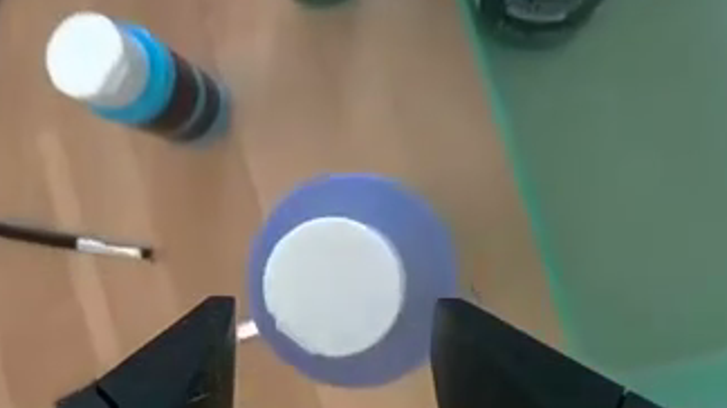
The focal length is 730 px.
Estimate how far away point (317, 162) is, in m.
0.31
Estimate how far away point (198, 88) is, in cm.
28.0
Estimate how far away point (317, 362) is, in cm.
15.5
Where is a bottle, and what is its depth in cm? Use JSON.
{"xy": [115, 70], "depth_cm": 22.5}
